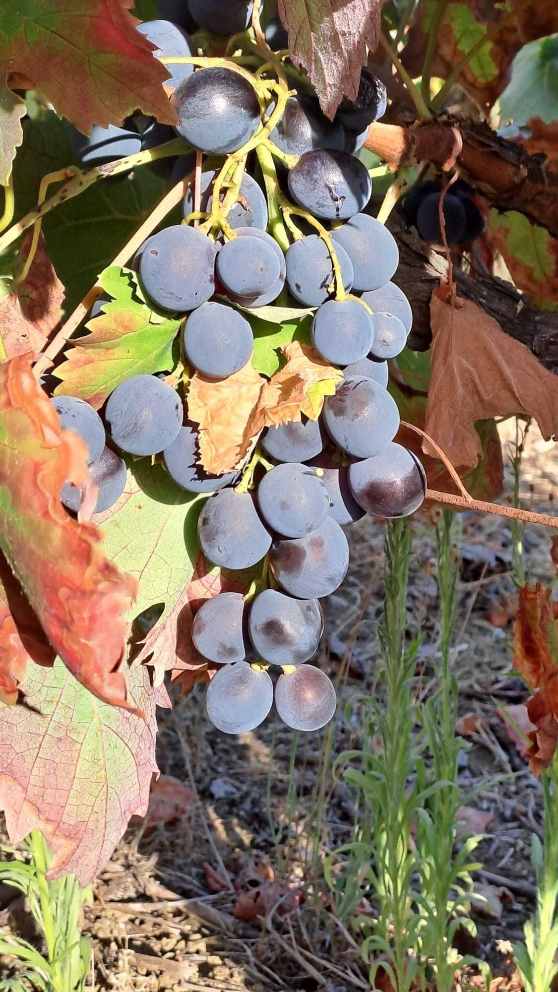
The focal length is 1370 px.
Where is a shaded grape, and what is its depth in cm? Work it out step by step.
Location: (217, 110)
Endpoints: (181, 82), (249, 138)
Span in the image = √((249 − 181)² + (138 − 82)²) = 88 px
Real span ≈ 1.7 cm
Depth = focal length × real span ÷ span in the image = 1370 × 1.7 ÷ 88 = 26.5 cm
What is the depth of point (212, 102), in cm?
25.4
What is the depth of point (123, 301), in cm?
25.6
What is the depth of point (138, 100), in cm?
25.5
